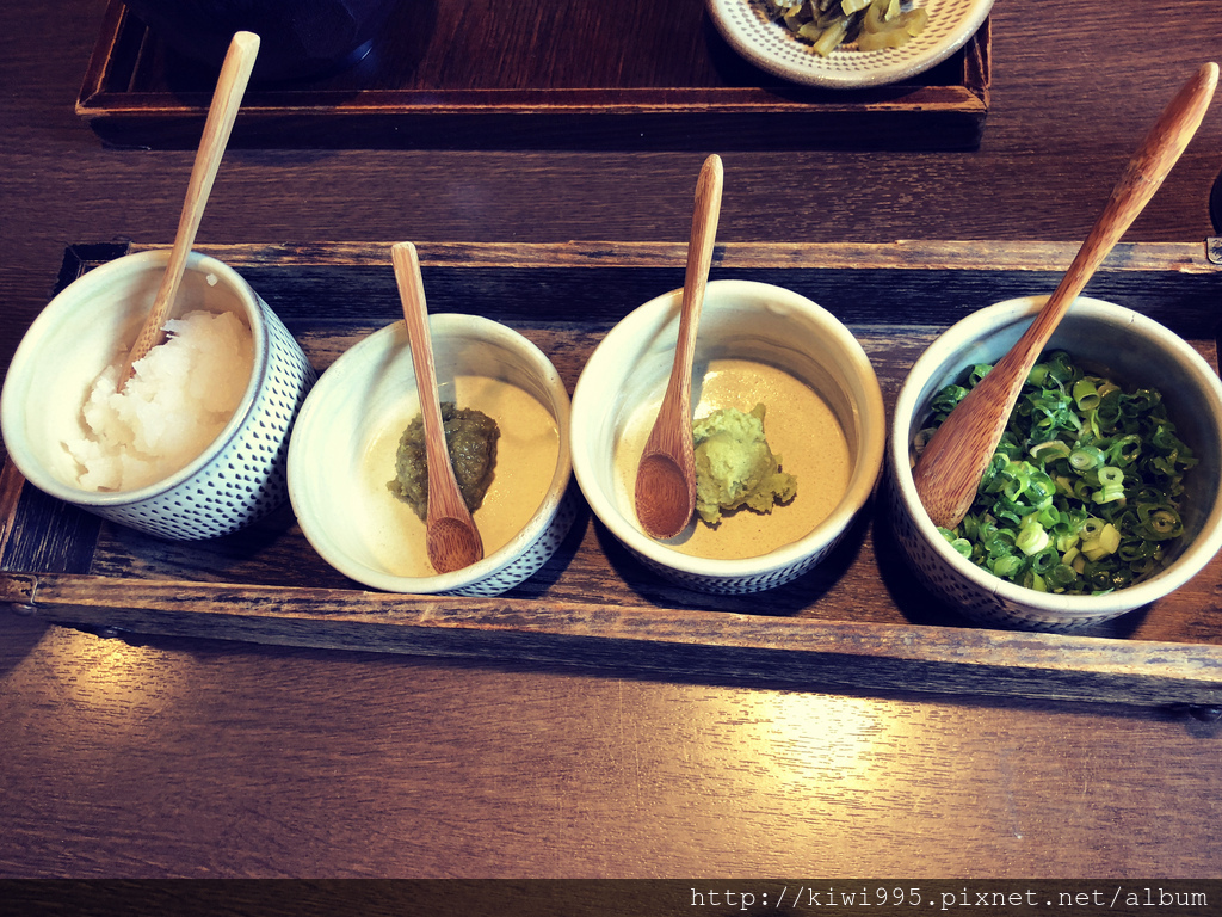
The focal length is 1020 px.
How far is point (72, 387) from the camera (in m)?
0.262
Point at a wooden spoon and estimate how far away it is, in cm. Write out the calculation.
Location: (1008, 375)
Endpoints: (927, 511), (1214, 63)
Span in pixels = √((1214 − 927)² + (511 − 63)²) = 532 px
Actual span ≈ 11.3 cm
Depth = focal length × actual span ÷ span in pixels = 1020 × 11.3 ÷ 532 = 21.7 cm
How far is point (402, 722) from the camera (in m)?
0.250
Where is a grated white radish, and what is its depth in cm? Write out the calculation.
Location: (164, 402)
Endpoints: (79, 482), (245, 326)
Span in pixels = √((245 − 79)² + (482 − 326)²) = 228 px
Actual span ≈ 5.8 cm
Depth = focal length × actual span ÷ span in pixels = 1020 × 5.8 ÷ 228 = 25.9 cm
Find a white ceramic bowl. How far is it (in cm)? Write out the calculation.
Location: (720, 339)
Endpoints: (573, 459), (874, 373)
Span in pixels = √((874 − 573)² + (459 − 373)²) = 313 px
Actual span ≈ 7.5 cm
Depth = focal length × actual span ÷ span in pixels = 1020 × 7.5 ÷ 313 = 24.4 cm
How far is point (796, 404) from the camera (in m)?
0.264
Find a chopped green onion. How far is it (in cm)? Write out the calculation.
Location: (1073, 482)
Endpoints: (944, 388), (1171, 554)
Span in pixels = √((1171 − 944)² + (554 − 388)²) = 281 px
Actual span ≈ 6.4 cm
Depth = focal length × actual span ÷ span in pixels = 1020 × 6.4 ÷ 281 = 23.2 cm
